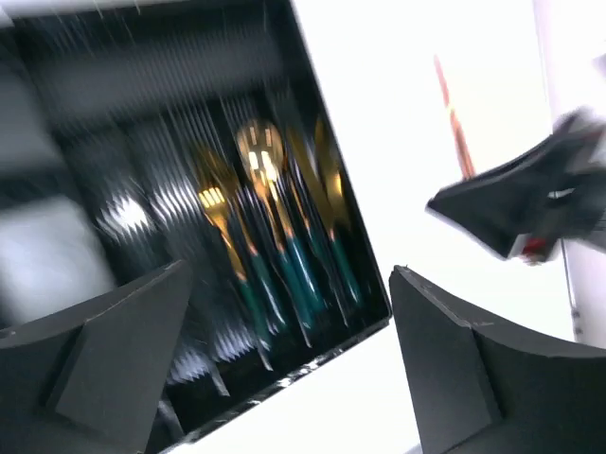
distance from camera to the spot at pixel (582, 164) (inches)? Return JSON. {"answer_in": 9.1}
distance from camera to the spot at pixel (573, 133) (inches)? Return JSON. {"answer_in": 9.7}
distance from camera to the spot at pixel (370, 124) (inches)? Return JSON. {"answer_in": 16.8}
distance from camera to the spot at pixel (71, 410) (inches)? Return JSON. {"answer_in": 3.0}
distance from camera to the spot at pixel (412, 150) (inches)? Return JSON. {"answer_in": 17.7}
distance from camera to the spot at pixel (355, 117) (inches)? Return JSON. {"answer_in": 16.4}
